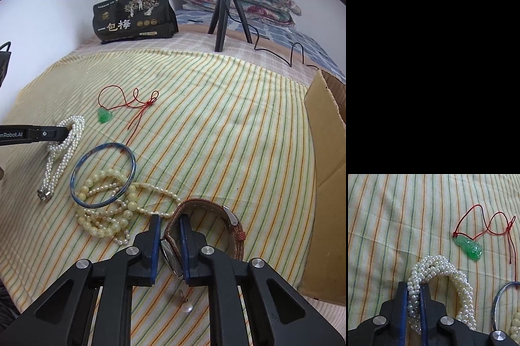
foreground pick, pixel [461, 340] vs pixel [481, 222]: pixel [461, 340]
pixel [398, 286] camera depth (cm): 11.1
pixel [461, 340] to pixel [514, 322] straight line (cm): 10.9
